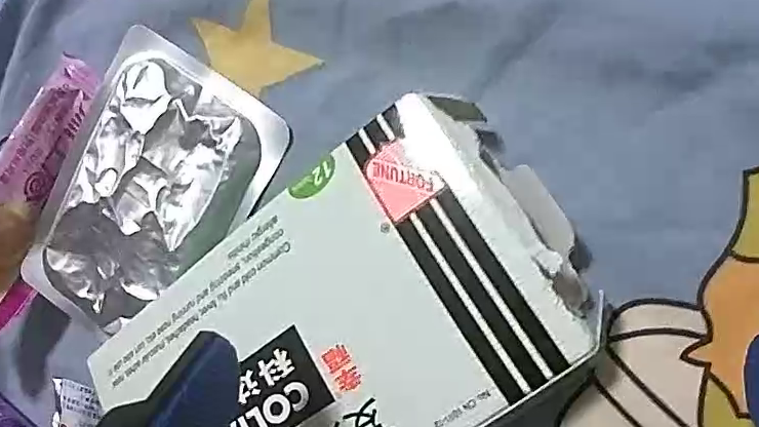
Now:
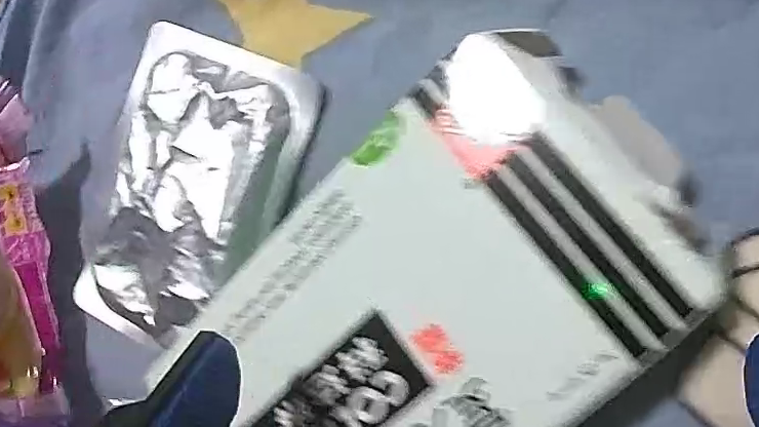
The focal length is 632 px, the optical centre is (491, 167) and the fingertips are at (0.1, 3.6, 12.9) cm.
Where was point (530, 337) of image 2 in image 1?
[422, 368]
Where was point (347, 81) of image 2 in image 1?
[301, 119]
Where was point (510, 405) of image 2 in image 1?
[399, 426]
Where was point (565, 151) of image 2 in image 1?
[469, 209]
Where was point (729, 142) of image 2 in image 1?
[627, 217]
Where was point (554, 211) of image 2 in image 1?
[453, 261]
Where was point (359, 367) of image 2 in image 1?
[274, 376]
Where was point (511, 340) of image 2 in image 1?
[405, 369]
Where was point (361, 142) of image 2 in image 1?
[302, 178]
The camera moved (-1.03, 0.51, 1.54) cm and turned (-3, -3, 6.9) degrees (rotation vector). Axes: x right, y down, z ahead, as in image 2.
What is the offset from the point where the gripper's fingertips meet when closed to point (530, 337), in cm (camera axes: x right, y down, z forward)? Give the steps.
Match in image 1: (422, 368)
Lens distortion: small
Corrected for the turn = (422, 368) rotated by (3, 3, -6.9) degrees = (478, 336)
Parallax in x = 478 - 530 = -52 px
Pixels from centre = 478 - 491 = -13 px
Depth = (focal length * move right - pixels from centre * move ahead) / parallax = (632 * (-1.03) - (-13) * 1.54) / (-52) = (-650.96 - (-20.02)) / (-52) = -630.94 / (-52) = 12.1 cm
Right of the camera = (x - centre x) * depth / focal length = (530 - 491) * 12.1 / 632 = 0.7 cm
Down from the camera = (y - centre y) * depth / focal length = (337 - 167) * 12.1 / 632 = 3.3 cm
From the fingertips = (right, down, depth) - fingertips = (0.7, 3.3, 12.1) - (0.1, 3.6, 12.9) = (0.6, -0.3, -0.8) cm
Between the fingers? yes
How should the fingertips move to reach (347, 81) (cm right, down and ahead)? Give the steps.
Match in image 1: (301, 119)
Lens distortion: small
Corrected for the turn = (301, 119) rotated by (3, 3, -6.9) degrees = (329, 108)
Parallax in y = 108 - 81 = 27 px
Pixels from centre = 108 - 167 = -59 px
Depth = (focal length * move down - pixels from centre * move ahead) / parallax = (632 * 0.51 - (-59) * 1.54) / 27 = (322.32 - (-90.86)) / 27 = 413.18 / 27 = 15.3 cm
Right of the camera = (x - centre x) * depth / focal length = (347 - 491) * 15.3 / 632 = -3.5 cm
Down from the camera = (y - centre y) * depth / focal length = (81 - 167) * 15.3 / 632 = -2.1 cm
From the fingertips = (right, down, depth) - fingertips = (-3.5, -2.1, 15.3) - (0.1, 3.6, 12.9) = (-3.6, -5.7, 2.4) cm
Between the fingers? no
